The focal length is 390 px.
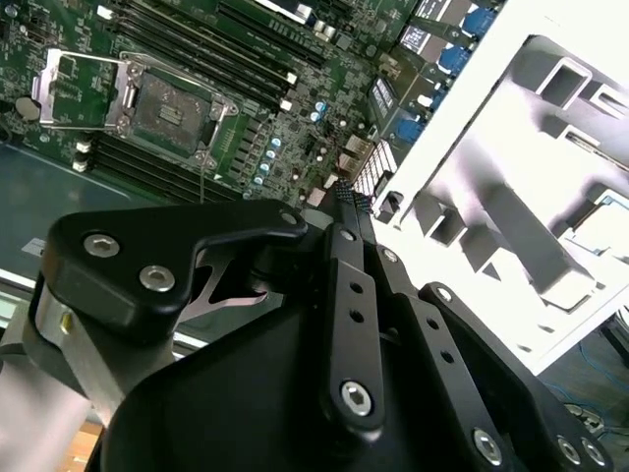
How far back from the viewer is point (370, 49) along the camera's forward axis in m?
0.304

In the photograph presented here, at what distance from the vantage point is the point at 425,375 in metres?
0.079

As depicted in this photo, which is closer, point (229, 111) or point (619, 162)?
point (229, 111)

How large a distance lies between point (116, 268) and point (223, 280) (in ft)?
0.120

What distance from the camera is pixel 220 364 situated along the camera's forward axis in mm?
66

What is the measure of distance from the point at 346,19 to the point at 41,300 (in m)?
0.288

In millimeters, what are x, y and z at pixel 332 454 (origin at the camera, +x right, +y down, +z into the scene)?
(3, 34, 60)

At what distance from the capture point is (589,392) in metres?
1.778

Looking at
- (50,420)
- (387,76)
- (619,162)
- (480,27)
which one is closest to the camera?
(480,27)

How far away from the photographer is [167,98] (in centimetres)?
32.8

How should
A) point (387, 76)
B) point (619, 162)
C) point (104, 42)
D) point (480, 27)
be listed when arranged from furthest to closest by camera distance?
point (619, 162) → point (104, 42) → point (387, 76) → point (480, 27)

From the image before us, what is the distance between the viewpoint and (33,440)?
1.218ft

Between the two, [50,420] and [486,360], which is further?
[50,420]

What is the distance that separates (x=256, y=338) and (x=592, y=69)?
378mm

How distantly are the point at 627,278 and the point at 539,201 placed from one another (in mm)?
166

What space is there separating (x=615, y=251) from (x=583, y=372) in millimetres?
1664

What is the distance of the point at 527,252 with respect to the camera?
0.307 m

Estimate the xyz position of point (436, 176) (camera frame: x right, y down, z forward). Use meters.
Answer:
(0.119, -0.055, 0.375)

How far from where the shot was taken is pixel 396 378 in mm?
82

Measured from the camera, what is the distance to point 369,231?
13.6cm

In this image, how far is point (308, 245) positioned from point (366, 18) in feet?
0.811

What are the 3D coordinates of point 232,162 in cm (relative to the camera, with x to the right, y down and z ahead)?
(-7.3, -6.5, 35.7)

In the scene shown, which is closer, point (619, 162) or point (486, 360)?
point (486, 360)
